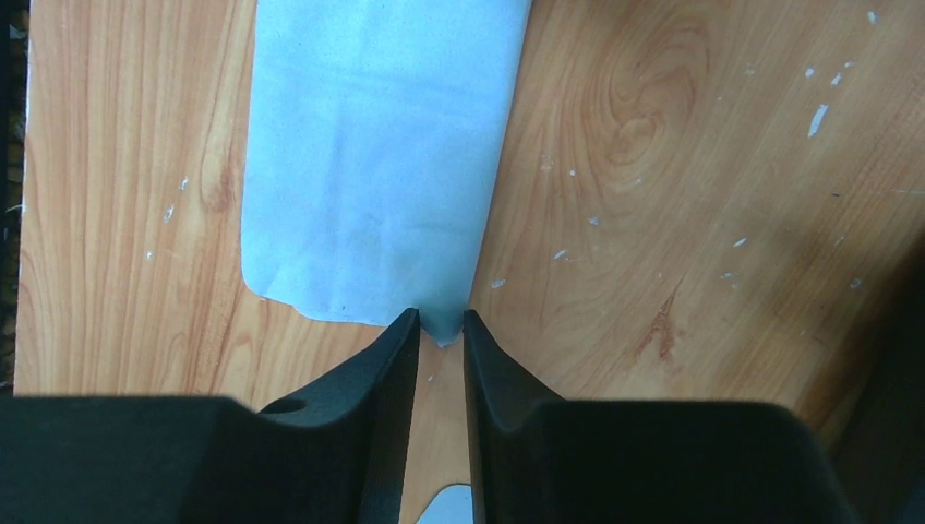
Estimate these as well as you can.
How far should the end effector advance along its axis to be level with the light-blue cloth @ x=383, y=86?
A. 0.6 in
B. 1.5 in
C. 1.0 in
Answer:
B.
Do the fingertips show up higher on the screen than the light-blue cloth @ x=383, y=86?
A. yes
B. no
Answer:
B.
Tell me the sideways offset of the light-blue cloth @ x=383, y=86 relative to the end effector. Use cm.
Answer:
Left by 1.5 cm
